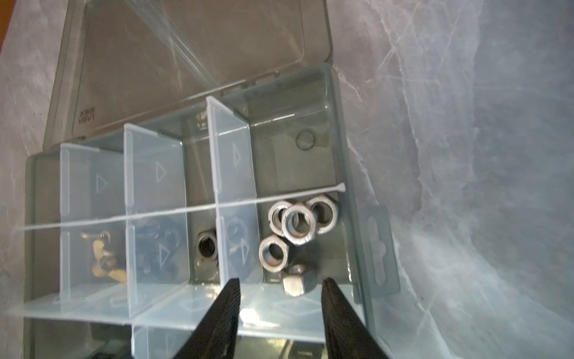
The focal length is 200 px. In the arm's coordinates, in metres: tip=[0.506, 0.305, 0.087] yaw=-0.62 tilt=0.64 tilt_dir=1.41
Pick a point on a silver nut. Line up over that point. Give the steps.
Silver nut: at (297, 277)
Going straight down, the gripper lands at: (305, 252)
Gap right in the image ~ 0.000 m
Gap up in the image ~ -0.009 m
Image right, in the arm's axes = (cos(yaw), sin(yaw)) = (cos(-0.62), sin(-0.62)) = (0.814, -0.581)
Image up, in the arm's axes = (-sin(yaw), cos(yaw)) = (0.581, 0.814)
Move = gap right * image right + gap up * image up = 0.000 * (0.814, -0.581) + (-0.009) * (0.581, 0.814) = (-0.005, -0.007) m
Target = tip + move = (0.506, 0.305) + (-0.005, -0.007) = (0.501, 0.298) m
Distance to move = sqrt((-0.005)**2 + (-0.007)**2) = 0.009 m
Lined up already (within 0.02 m)? 0.009 < 0.02, so yes
